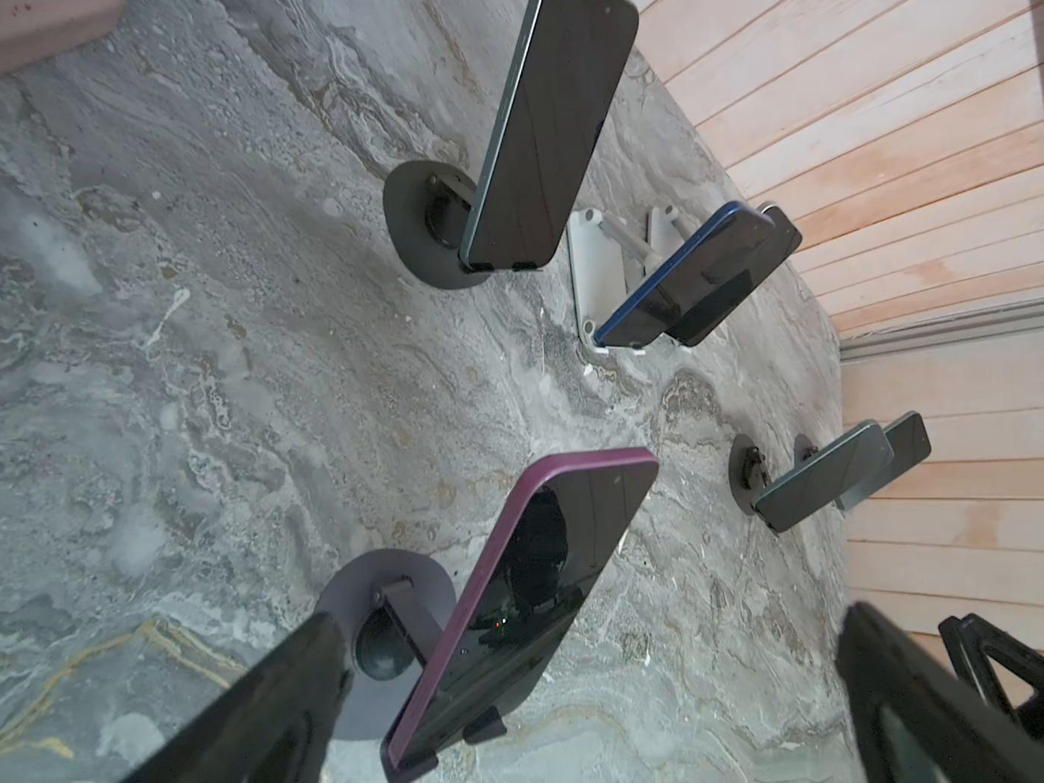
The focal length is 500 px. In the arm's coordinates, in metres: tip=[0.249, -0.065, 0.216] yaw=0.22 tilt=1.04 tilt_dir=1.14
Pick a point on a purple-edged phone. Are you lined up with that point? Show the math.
Purple-edged phone: at (577, 496)
Spot straight below the gripper: (255, 566)
Offset right in the picture: about 0.054 m
Offset up in the picture: about 0.026 m
Picture right, in the arm's axes = (cos(yaw), sin(yaw)) = (cos(0.22), sin(0.22)) = (0.976, 0.218)
Picture up, in the arm's axes = (-sin(yaw), cos(yaw)) = (-0.218, 0.976)
Move = offset right * picture right + offset up * picture up = 0.054 * (0.976, 0.218) + 0.026 * (-0.218, 0.976) = (0.047, 0.037) m
Target = tip + move = (0.249, -0.065) + (0.047, 0.037) = (0.296, -0.028) m
Distance to move = sqrt(0.047^2 + 0.037^2) = 0.060 m
Lined up (within 0.02 m)? 0.060 >= 0.02, so no
